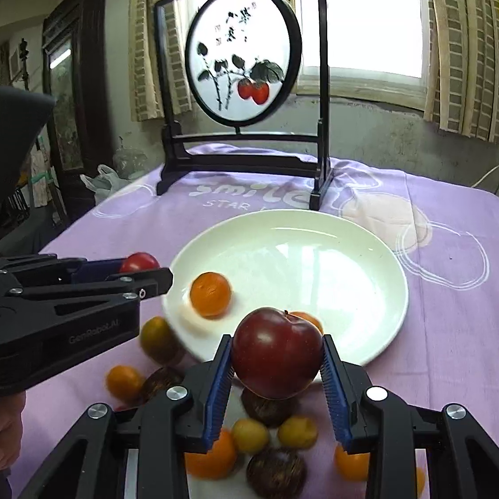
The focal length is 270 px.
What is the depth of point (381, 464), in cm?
4.7
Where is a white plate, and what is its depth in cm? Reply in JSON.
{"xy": [319, 264], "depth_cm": 32.7}
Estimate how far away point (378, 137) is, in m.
0.930
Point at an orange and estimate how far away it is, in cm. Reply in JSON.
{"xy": [211, 292], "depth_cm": 25.5}
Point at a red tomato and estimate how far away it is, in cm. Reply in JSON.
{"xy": [140, 260], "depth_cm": 16.8}
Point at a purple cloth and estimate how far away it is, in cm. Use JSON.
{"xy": [488, 338], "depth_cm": 22.4}
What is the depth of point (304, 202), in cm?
46.1
